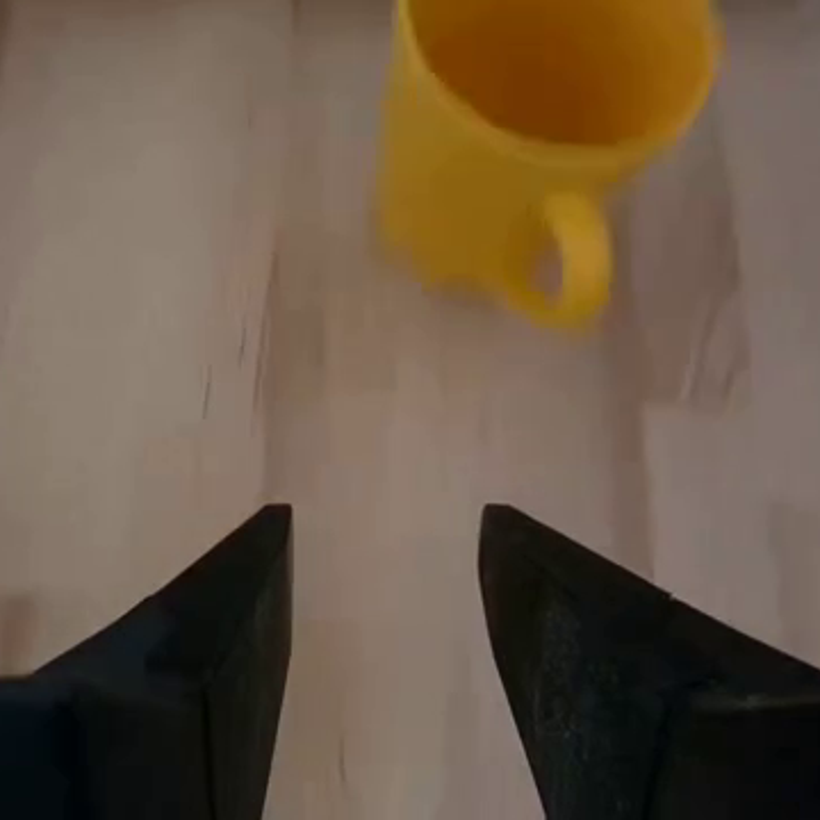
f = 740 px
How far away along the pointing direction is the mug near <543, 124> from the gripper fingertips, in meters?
Around 0.171 m to go.
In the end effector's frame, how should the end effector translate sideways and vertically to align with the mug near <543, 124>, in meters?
Shift 0.061 m right and 0.064 m up.
